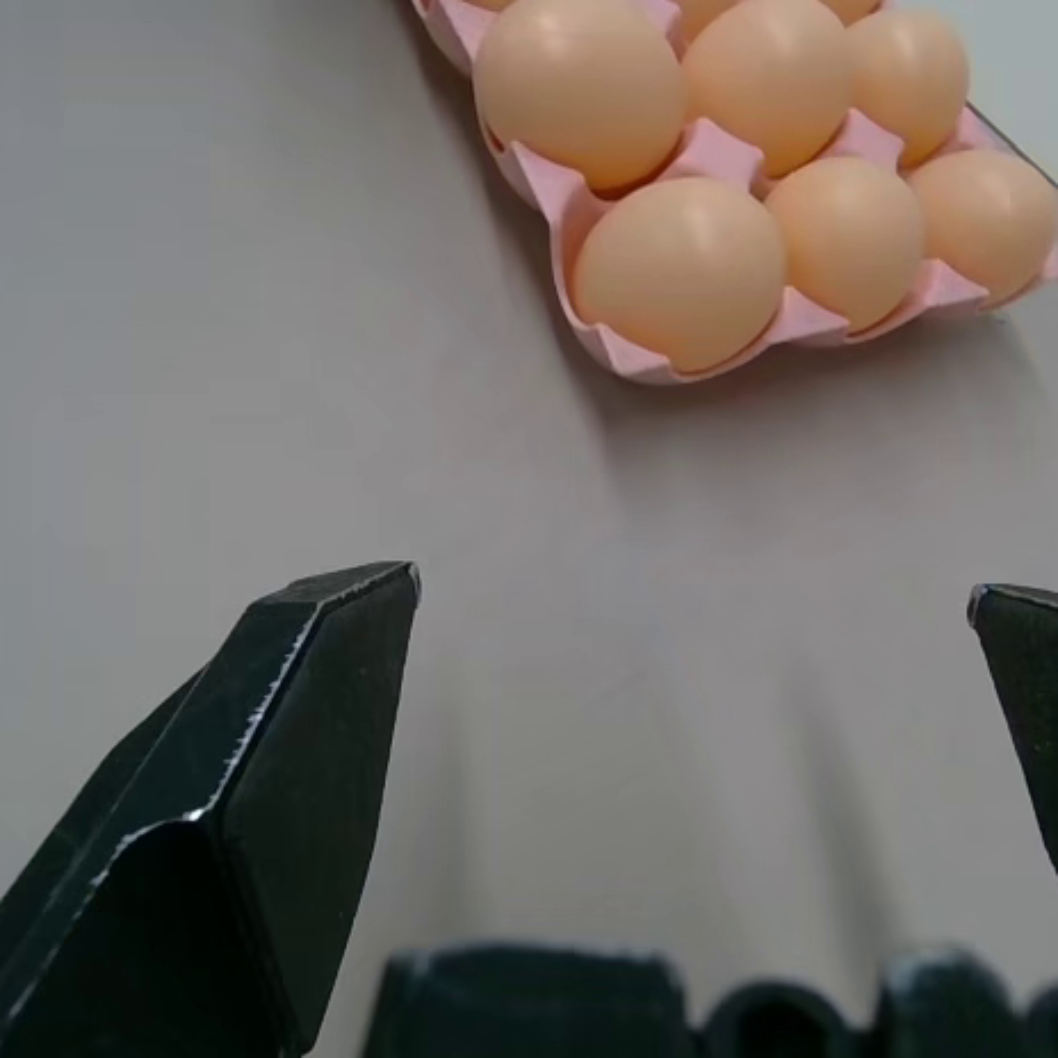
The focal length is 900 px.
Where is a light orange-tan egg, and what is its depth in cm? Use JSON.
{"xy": [990, 206], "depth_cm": 21.3}
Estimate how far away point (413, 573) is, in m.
0.11
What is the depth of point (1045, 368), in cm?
25.3
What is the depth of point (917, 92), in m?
0.23
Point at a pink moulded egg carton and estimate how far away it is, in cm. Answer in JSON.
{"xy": [945, 286], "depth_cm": 21.1}
